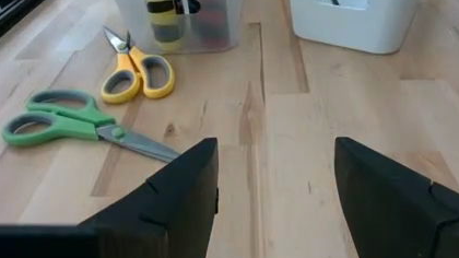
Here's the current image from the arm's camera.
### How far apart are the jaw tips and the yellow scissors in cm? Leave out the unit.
30.7

